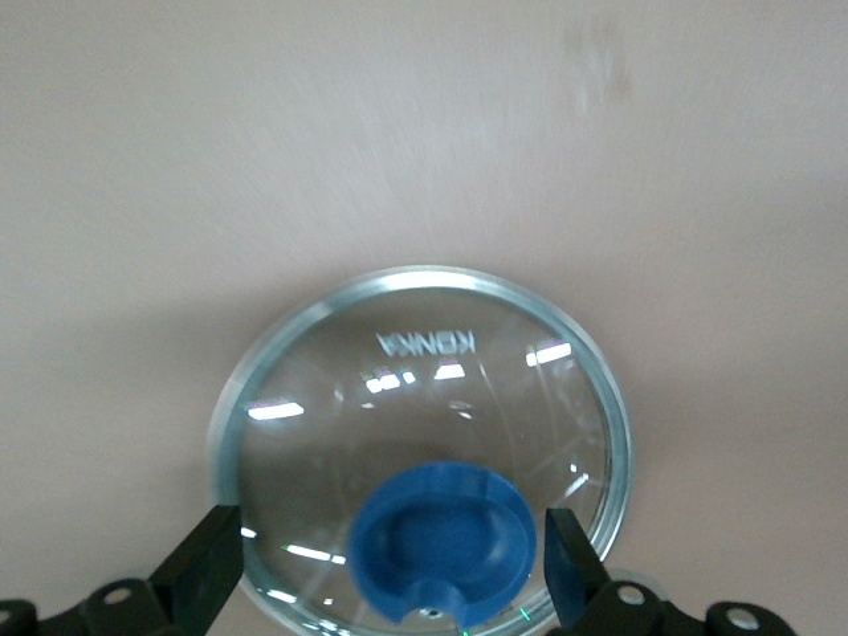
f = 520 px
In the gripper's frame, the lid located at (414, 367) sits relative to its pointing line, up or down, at 4 cm up.
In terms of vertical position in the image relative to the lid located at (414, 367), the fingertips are further down.
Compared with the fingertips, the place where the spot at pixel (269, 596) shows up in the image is lower.
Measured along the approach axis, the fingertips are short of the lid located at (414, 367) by 5 cm.
